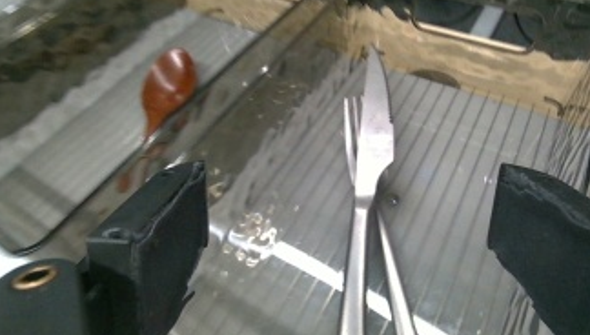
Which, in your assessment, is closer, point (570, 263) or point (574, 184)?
point (570, 263)

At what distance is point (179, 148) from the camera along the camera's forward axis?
7.79 inches

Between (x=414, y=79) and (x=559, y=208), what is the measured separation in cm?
23.6

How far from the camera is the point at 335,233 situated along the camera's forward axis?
0.227m

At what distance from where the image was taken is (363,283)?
0.204m

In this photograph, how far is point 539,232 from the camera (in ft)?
0.258

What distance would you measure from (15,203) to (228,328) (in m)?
0.176

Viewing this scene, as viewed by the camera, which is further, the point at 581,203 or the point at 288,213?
the point at 288,213

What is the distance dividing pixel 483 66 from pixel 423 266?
0.500 ft

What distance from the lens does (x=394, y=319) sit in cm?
19.4

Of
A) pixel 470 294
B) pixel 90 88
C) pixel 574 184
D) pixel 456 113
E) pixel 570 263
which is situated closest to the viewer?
pixel 570 263

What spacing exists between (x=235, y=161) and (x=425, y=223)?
0.114m

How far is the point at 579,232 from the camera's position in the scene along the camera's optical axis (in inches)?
2.68

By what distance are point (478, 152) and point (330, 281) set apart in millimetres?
125

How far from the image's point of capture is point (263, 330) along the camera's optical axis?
20.2 centimetres

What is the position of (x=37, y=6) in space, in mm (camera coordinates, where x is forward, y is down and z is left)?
(284, -115, 184)

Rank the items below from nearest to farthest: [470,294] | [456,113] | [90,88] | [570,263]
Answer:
[570,263] < [470,294] < [456,113] < [90,88]

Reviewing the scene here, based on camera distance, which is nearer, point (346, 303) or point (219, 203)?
point (346, 303)

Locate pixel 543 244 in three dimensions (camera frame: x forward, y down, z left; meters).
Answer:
(0.078, 0.015, -0.050)

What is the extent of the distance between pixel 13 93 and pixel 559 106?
0.382m

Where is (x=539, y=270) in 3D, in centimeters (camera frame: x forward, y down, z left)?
(7.9, 2.1, -5.0)

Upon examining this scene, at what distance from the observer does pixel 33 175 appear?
0.282 meters

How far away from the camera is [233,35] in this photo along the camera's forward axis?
354mm
